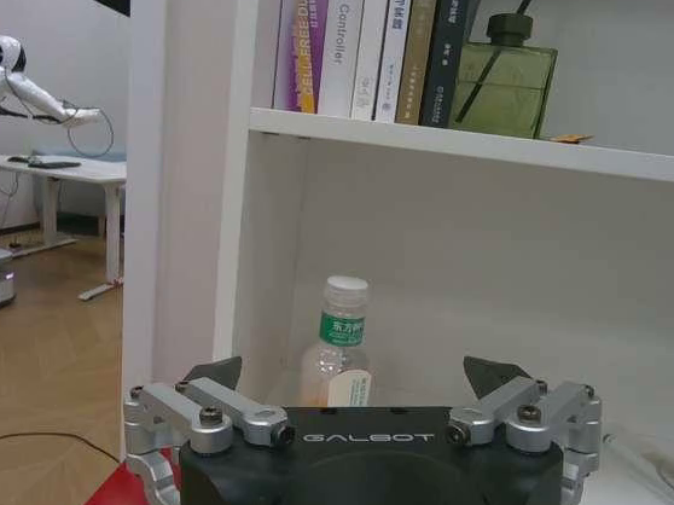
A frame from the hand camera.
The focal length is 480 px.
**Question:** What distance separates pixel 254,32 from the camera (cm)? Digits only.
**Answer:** 37.4

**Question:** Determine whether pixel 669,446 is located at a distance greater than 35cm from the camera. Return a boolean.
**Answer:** true

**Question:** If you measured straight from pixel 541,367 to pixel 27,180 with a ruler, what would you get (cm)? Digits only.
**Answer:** 434.6

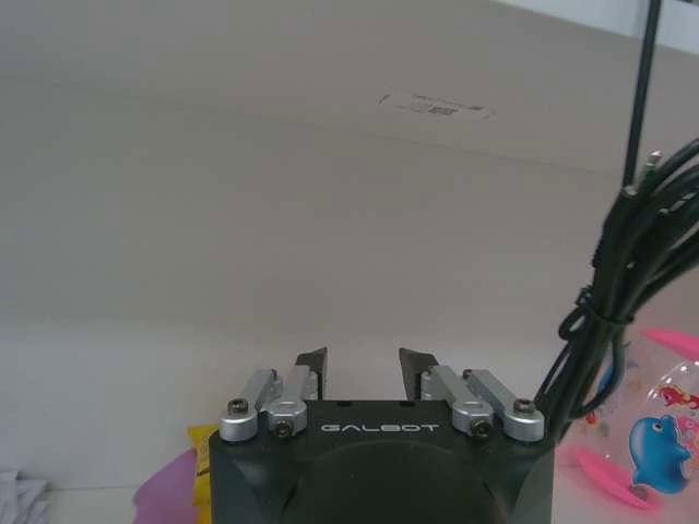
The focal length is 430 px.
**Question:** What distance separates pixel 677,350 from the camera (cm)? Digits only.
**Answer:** 43.9

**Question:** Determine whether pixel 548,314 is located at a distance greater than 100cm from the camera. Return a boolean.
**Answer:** false

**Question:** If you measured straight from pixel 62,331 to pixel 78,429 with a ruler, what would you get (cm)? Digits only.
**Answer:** 9.2

